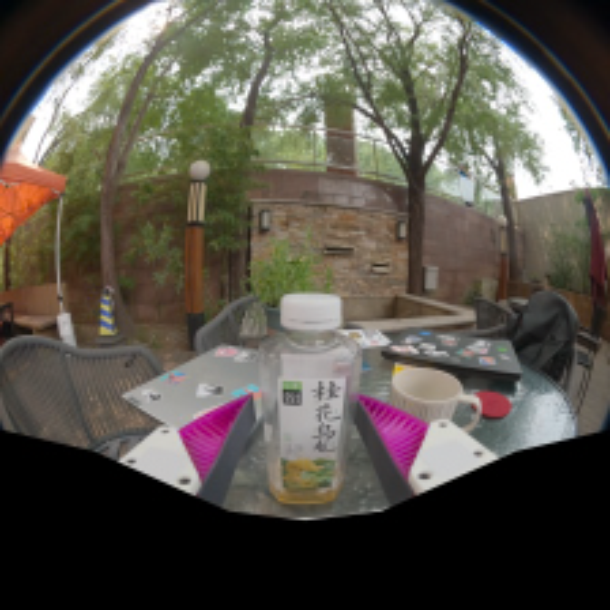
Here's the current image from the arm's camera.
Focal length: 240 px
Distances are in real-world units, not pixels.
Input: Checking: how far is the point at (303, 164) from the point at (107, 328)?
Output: 3.57 m
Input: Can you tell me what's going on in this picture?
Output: A gripper with pink-lined fingers is positioned around a clear plastic bottle on a glass outdoor table, with laptops, a mug, wicker chairs, trees and a stone wall around it.
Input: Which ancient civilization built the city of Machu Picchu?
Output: The Inca built Machu Picchu in the 15th century.
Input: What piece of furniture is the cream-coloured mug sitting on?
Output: The glass-topped table
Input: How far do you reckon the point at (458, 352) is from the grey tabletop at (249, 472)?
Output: 0.52 m
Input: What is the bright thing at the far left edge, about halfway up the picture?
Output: An orange canopy
